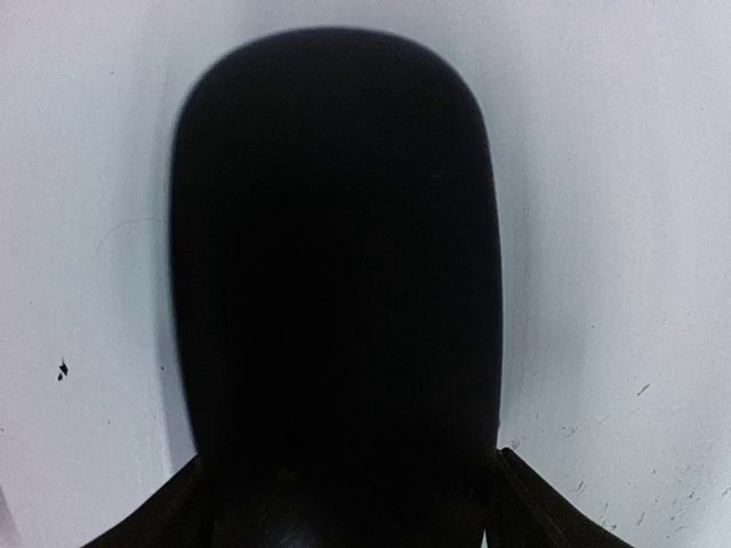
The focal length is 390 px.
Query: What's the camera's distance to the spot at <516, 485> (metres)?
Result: approximately 0.076 m
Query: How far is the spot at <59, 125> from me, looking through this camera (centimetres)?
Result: approximately 9.8 cm
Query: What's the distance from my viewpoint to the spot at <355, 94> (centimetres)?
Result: approximately 9.5 cm
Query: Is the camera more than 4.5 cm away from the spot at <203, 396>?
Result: yes
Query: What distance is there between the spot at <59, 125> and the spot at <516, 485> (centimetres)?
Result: approximately 16.8 cm
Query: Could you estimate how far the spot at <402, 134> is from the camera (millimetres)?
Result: approximately 95 mm
